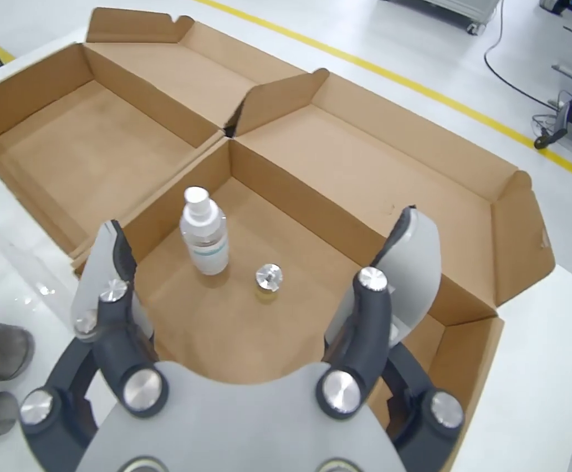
[request] Depth to the small bottle at pixel x=205, y=242, please. Tell me briefly.
[reply] About 0.213 metres from the camera.
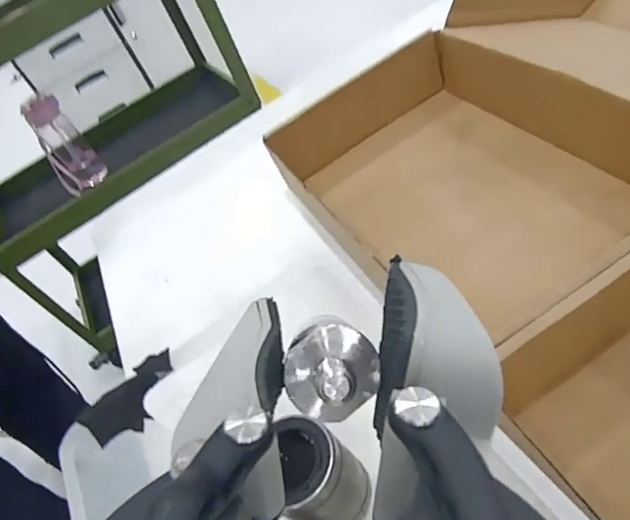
[request] Depth to the point at x=61, y=75, please. Tell me briefly.
[reply] About 1.915 metres from the camera.
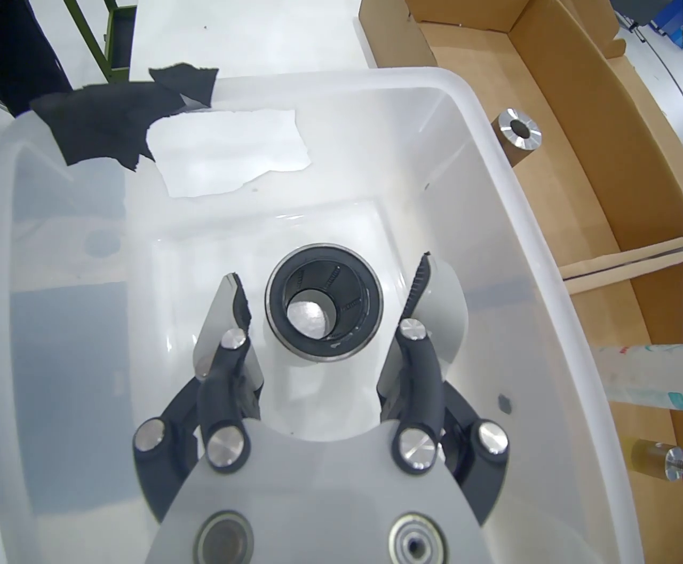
[request] Depth to the white paper label at pixel x=230, y=156, please. Tell me briefly.
[reply] About 0.127 metres from the camera.
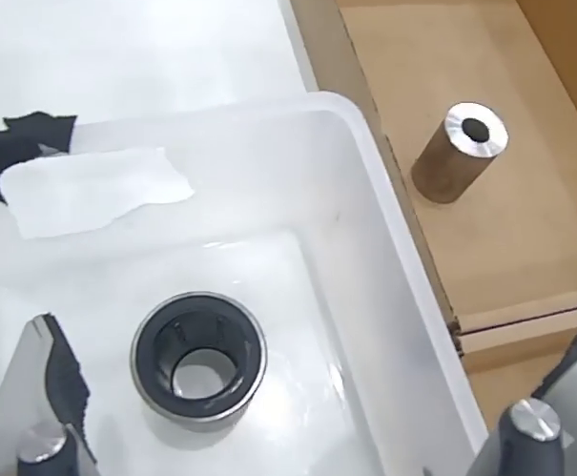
[request] Depth to the white label at pixel x=97, y=189, please. Tell me briefly.
[reply] About 0.201 metres from the camera.
